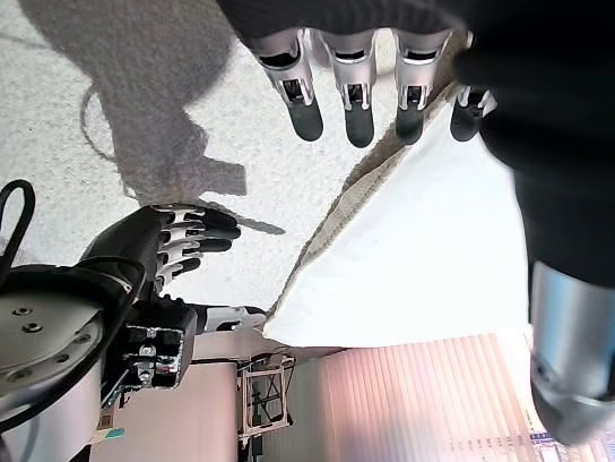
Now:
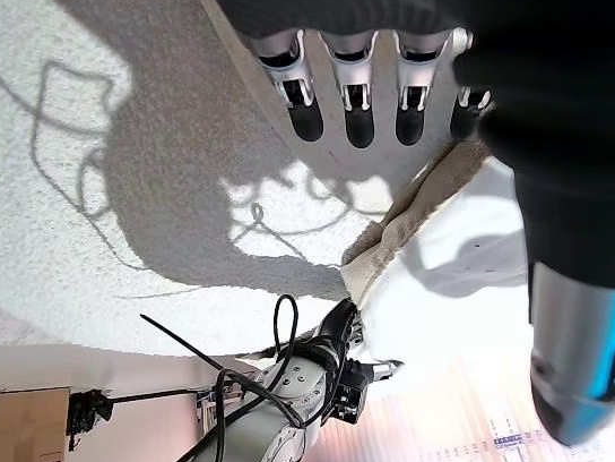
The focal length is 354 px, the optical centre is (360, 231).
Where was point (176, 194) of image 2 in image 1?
[148, 89]
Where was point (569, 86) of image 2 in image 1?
on the gripper
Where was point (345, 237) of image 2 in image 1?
[346, 159]
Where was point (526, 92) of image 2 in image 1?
on the gripper
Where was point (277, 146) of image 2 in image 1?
hidden
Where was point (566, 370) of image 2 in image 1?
on the gripper
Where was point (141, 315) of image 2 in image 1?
hidden
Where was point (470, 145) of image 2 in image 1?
hidden
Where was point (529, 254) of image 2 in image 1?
on the gripper
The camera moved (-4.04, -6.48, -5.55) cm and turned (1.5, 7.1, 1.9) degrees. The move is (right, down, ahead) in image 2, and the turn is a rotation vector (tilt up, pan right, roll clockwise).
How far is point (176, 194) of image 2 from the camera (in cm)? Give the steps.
Same point in image 1: (148, 89)
Lens distortion: small
Corrected for the turn = (148, 89) rotated by (-1.5, -7.1, -1.9) degrees = (81, 96)
Disparity in y = 96 - 194 = -98 px
Pixels from centre = 96 - 231 = -135 px
Depth = (focal length * move down - pixels from centre * move ahead) / disparity = (354 * (-6.48) - (-135) * (-5.55)) / (-98) = (-2293.92 - 749.25) / (-98) = -3043.17 / (-98) = 31.1 cm
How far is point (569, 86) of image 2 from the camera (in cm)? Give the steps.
Same point in image 1: it moves with the camera, so can't triangulate
Depth ~ 5.1 cm
